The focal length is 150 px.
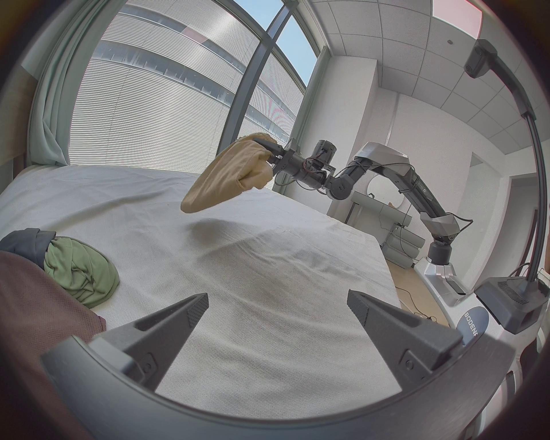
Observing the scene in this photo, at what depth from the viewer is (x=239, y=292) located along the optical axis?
0.762 ft

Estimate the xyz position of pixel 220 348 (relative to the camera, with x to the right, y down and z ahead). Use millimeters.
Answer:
(-65, 154, 137)

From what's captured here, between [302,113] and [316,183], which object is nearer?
[316,183]

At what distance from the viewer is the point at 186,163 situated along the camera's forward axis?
44.32 inches

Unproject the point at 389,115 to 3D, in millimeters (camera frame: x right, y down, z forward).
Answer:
(2072, -1902, 1908)

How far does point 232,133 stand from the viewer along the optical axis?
50.19 inches

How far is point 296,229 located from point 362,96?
2384mm

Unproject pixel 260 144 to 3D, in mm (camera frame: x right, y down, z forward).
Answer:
(-35, -180, 329)

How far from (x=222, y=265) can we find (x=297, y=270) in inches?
6.96

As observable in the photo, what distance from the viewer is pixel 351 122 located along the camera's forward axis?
1.71 metres

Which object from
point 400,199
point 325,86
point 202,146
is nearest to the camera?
point 202,146

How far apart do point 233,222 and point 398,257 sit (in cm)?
261.1

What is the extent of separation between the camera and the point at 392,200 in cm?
216.8

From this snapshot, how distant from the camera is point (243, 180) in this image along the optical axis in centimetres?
28.1

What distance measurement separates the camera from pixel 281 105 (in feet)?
5.31

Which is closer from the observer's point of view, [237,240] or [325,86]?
[237,240]

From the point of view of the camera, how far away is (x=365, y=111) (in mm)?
1681

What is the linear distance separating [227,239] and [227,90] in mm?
1498

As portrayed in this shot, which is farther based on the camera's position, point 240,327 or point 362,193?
point 362,193

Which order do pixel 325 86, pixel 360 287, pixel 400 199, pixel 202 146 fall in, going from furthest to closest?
pixel 400 199 > pixel 325 86 > pixel 202 146 > pixel 360 287

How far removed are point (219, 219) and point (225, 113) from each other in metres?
1.30

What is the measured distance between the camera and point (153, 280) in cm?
17.9

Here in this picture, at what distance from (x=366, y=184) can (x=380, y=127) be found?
3.582ft
